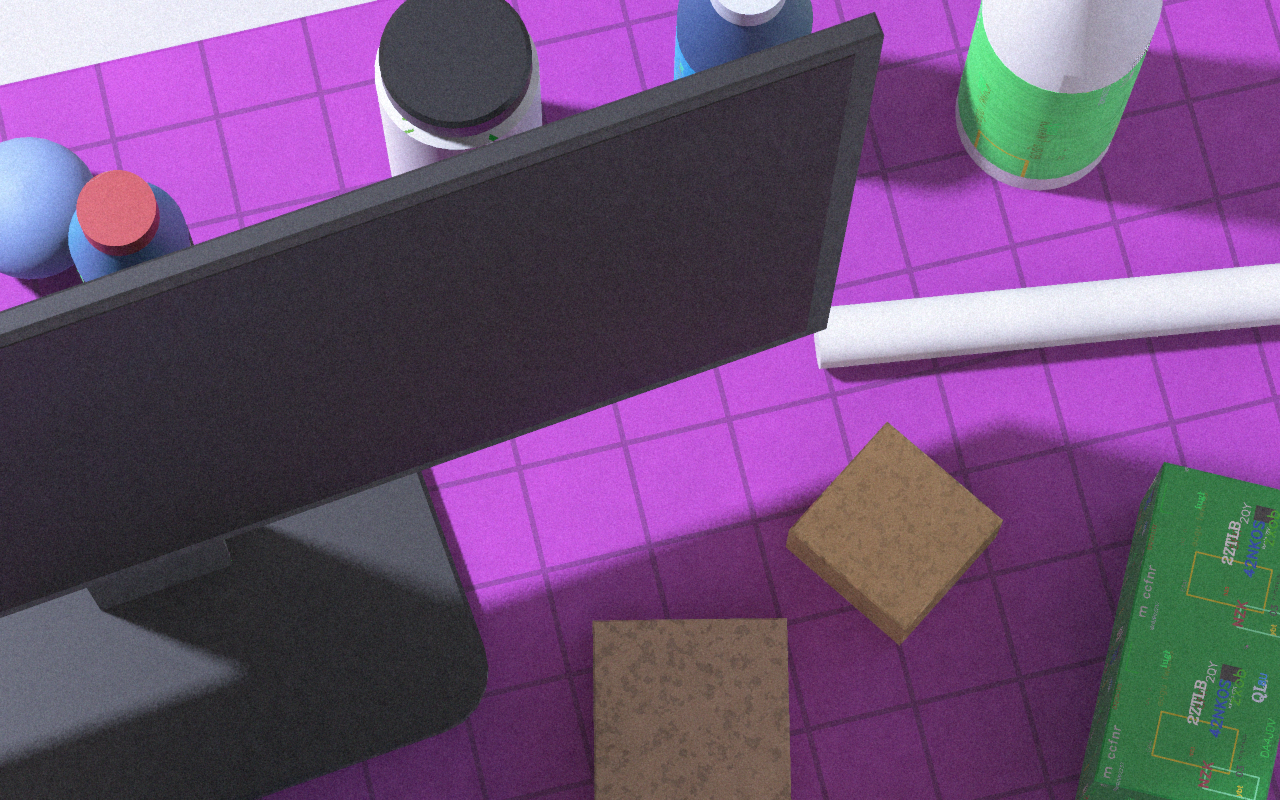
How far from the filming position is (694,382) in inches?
63.77

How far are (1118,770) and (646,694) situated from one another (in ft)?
0.62

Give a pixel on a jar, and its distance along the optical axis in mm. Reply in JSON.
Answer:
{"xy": [454, 79], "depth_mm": 1509}

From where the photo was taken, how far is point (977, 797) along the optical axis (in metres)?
1.58

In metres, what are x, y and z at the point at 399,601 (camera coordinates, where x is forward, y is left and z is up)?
(1.586, 0.095, -0.080)

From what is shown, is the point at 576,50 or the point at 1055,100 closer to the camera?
the point at 1055,100

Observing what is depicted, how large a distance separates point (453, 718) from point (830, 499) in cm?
17.1

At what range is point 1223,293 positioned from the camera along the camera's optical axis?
5.263 feet

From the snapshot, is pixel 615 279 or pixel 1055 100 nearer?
pixel 615 279

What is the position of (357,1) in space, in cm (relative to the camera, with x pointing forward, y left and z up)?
(252.4, 17.8, 25.0)

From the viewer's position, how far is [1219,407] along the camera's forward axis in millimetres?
1619

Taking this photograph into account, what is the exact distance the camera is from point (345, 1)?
2.52 metres

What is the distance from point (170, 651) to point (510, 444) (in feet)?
0.52

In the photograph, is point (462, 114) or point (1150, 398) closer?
point (462, 114)

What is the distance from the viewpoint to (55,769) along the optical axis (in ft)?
5.15

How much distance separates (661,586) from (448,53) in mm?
237

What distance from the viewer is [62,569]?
57.48 inches

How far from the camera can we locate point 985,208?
5.376 feet
